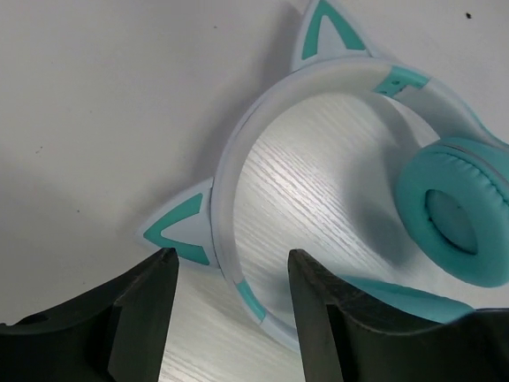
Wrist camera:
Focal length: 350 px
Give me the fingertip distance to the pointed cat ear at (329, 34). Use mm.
Estimated at 134 millimeters.
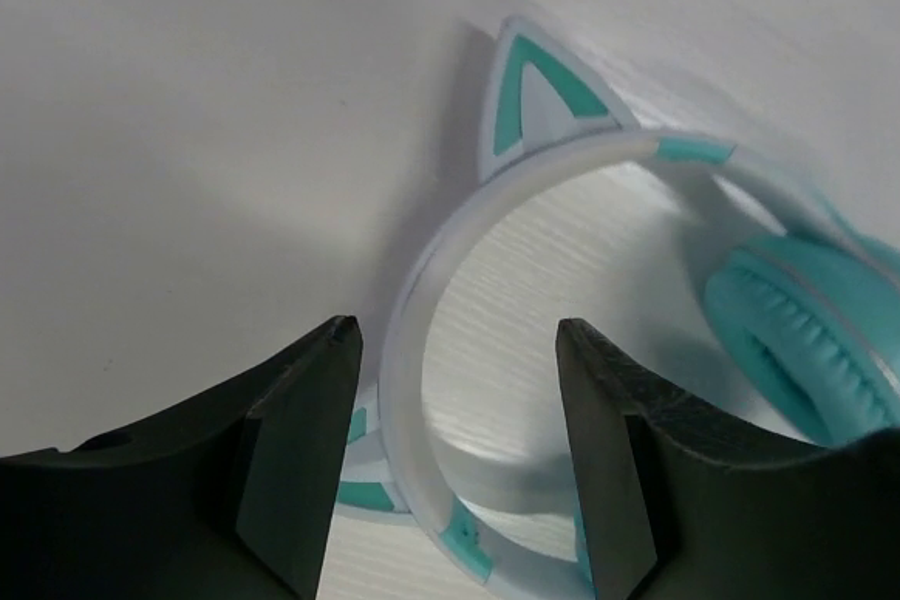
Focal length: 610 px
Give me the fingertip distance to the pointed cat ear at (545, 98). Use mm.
Estimated at 80 millimeters.
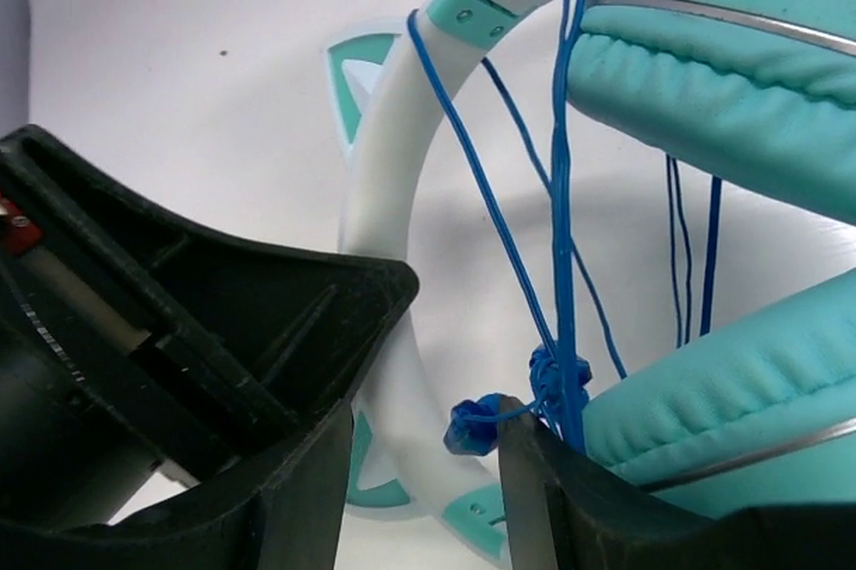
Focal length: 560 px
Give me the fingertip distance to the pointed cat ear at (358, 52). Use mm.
Estimated at 116 millimeters.
